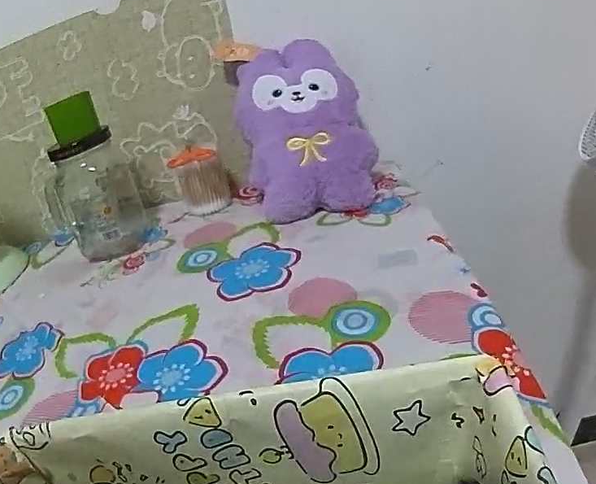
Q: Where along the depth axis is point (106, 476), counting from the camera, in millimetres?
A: Approximately 168 millimetres
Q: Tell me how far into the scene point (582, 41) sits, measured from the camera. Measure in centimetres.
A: Approximately 58.7 centimetres
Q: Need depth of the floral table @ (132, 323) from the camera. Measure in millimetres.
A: Approximately 404 millimetres
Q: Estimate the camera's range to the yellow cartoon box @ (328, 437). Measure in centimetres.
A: Approximately 16.3 centimetres
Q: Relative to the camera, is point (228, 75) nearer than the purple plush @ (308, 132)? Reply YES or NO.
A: NO
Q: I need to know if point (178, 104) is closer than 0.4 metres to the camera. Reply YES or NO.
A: NO
